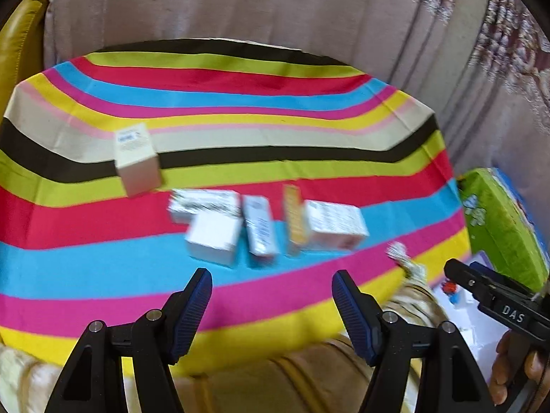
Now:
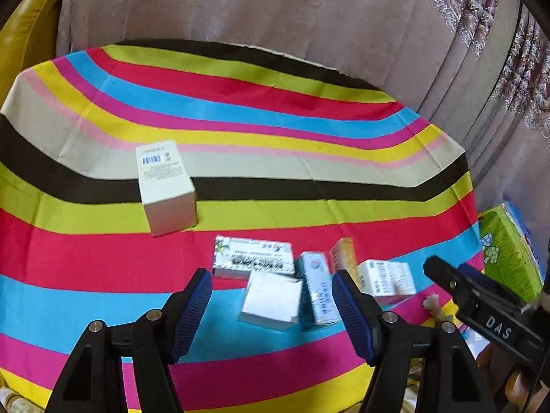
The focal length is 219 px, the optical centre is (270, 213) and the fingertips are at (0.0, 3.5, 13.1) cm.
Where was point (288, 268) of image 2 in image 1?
[234, 211]
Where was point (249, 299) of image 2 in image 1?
[194, 232]
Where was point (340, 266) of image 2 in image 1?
[284, 208]
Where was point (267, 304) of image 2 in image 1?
[207, 235]
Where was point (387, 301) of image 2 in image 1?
[336, 242]
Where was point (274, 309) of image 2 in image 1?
[212, 238]
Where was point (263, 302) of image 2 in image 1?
[205, 234]
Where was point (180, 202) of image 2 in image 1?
[145, 165]
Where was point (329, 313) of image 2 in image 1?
[269, 245]
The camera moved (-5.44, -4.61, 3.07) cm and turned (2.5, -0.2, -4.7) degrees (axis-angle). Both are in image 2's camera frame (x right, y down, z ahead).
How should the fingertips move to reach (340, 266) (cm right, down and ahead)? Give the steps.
Same point in image 1: (284, 208)
Lens distortion: too large to triangulate
Depth ≈ 21.1 cm
Right of the camera ≈ 7.1 cm
Down from the camera ≈ 5.4 cm
Offset = (right, down, depth) - fingertips = (7.1, 5.4, 21.1) - (0.0, 3.5, 13.1) = (7.1, 1.9, 8.0) cm
Is that point where the fingertips would close? no
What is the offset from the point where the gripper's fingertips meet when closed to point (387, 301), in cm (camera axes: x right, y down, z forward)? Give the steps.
Same point in image 1: (336, 242)
Lens distortion: too large to triangulate
Depth ≈ 19.5 cm
Right of the camera ≈ 12.4 cm
Down from the camera ≈ 9.4 cm
Offset = (right, down, depth) - fingertips = (12.4, 9.4, 19.5) - (0.0, 3.5, 13.1) = (12.4, 5.9, 6.4) cm
Is that point where the fingertips would close? no
